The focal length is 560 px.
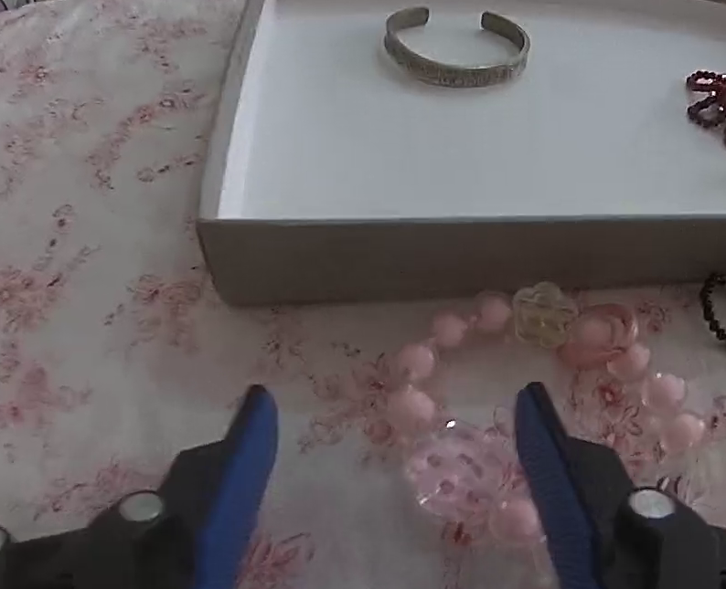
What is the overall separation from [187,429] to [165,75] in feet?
0.577

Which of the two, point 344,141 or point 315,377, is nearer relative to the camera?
point 315,377

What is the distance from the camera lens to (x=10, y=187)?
7.69 inches

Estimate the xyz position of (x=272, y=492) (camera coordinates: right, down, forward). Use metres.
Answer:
(-0.022, 0.048, 0.130)

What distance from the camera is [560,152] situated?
202mm

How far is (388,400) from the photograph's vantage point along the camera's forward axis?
0.471ft

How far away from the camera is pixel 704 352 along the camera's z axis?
0.492 feet

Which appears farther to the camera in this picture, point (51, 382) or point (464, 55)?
point (464, 55)

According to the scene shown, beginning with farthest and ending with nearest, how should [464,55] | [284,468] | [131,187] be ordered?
1. [464,55]
2. [131,187]
3. [284,468]

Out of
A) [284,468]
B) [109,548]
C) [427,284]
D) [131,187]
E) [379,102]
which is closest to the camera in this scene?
[109,548]

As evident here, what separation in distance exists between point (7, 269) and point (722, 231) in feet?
0.764

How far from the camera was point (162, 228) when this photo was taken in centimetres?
18.0

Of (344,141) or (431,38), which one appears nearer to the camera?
(344,141)

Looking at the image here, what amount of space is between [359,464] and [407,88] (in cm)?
15.8

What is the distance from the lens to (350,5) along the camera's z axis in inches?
10.56

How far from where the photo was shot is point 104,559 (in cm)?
6.6

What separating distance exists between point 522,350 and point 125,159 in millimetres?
162

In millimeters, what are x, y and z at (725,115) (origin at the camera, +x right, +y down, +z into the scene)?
(169, -82, 213)

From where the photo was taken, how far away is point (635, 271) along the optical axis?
155mm

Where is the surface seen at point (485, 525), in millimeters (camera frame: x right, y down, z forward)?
(29, 56, 124)

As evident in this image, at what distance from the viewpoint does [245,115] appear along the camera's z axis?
194mm

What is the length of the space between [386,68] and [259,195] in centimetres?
9.3

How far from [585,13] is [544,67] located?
0.246 ft
